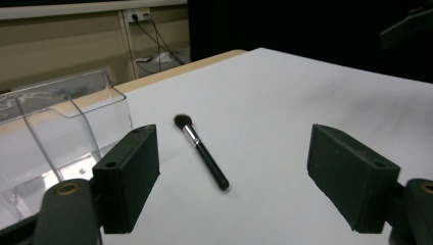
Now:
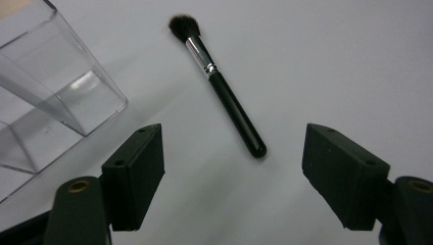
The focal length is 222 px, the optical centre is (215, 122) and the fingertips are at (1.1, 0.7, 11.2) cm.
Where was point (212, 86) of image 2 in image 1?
[197, 151]
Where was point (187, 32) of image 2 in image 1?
[184, 122]
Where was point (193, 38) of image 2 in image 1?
[188, 125]
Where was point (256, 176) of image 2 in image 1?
[224, 202]
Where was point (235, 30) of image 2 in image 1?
[215, 124]
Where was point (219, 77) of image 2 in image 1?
[201, 145]
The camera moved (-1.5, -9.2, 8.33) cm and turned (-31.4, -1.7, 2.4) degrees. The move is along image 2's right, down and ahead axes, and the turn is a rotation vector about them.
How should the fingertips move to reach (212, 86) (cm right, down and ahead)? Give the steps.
Match in image 1: (197, 151)
Lens distortion: small
Without the rotation = (197, 151) rotated by (31.4, 1.7, -2.4) degrees = (201, 24)
Parallax in y = 24 - 86 = -62 px
Pixels from centre = 24 - 122 = -98 px
Depth = (focal length * move down - pixels from centre * move ahead) / parallax = (222 * (-9.2) - (-98) * 8.33) / (-62) = (-2042.4 - (-816.34)) / (-62) = -1226.06 / (-62) = 19.8 cm
Right of the camera = (x - centre x) * depth / focal length = (212 - 215) * 19.8 / 222 = -0.3 cm
Down from the camera = (y - centre y) * depth / focal length = (86 - 122) * 19.8 / 222 = -3.2 cm
Offset = (right, down, depth) - fingertips = (-0.3, -3.2, 19.8) - (1.1, 0.7, 11.2) = (-1.4, -3.9, 8.6) cm
Between the fingers? no
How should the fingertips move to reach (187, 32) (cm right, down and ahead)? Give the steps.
Match in image 1: (184, 122)
Lens distortion: small
Without the rotation = (184, 122) rotated by (31.4, 1.7, -2.4) degrees = (183, -12)
Parallax in y = -12 - 32 = -44 px
Pixels from centre = -12 - 122 = -134 px
Depth = (focal length * move down - pixels from centre * move ahead) / parallax = (222 * (-9.2) - (-134) * 8.33) / (-44) = (-2042.4 - (-1116.22)) / (-44) = -926.18 / (-44) = 21.0 cm
Right of the camera = (x - centre x) * depth / focal length = (187 - 215) * 21.0 / 222 = -2.6 cm
Down from the camera = (y - centre y) * depth / focal length = (32 - 122) * 21.0 / 222 = -8.5 cm
Offset = (right, down, depth) - fingertips = (-2.6, -8.5, 21.0) - (1.1, 0.7, 11.2) = (-3.7, -9.2, 9.8) cm
Between the fingers? no
